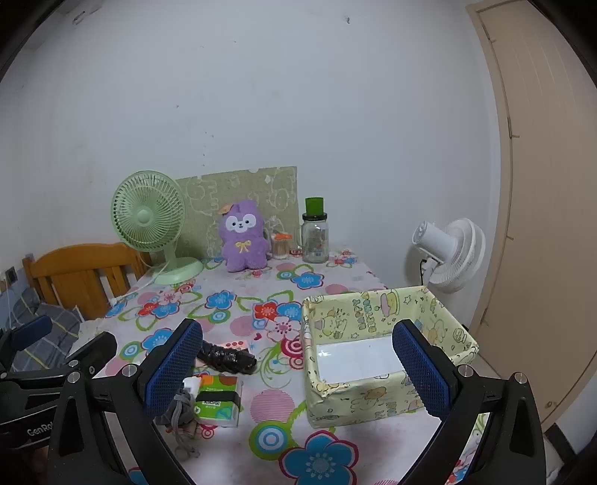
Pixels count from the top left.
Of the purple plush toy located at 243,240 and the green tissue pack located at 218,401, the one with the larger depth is the purple plush toy.
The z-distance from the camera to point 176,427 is 183 mm.
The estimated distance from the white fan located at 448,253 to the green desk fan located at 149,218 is 912 mm.
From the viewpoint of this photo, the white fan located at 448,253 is 676 mm away.
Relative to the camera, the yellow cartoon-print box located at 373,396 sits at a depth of 182 mm.
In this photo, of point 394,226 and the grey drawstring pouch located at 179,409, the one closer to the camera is the grey drawstring pouch located at 179,409.
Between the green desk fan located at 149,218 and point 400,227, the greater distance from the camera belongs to point 400,227.
